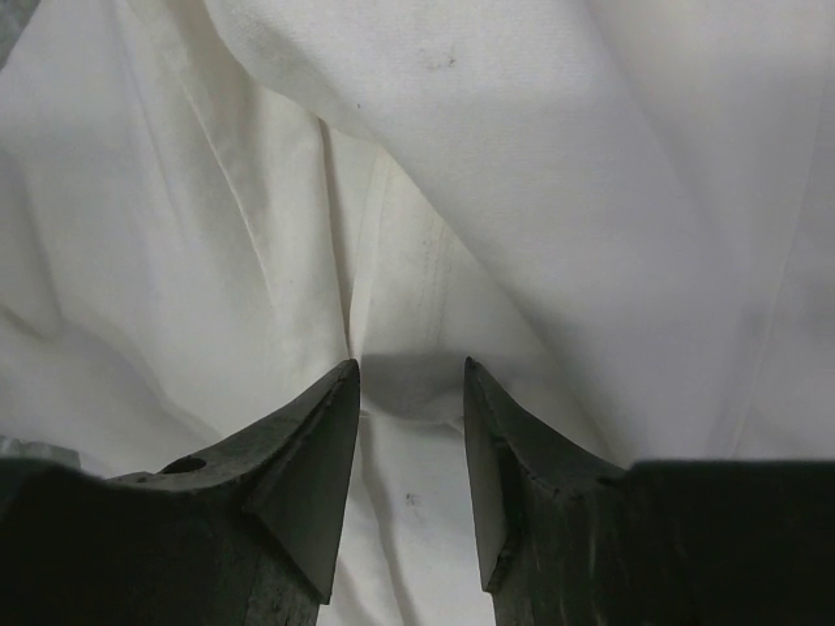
(1) Where does the cloth at (572, 194) sit laterally compared with the fingertips?
Solution: right 3.4 centimeters
(2) How much distance separates the camera from the cloth at (572, 194)?
Solution: 10.1 centimeters
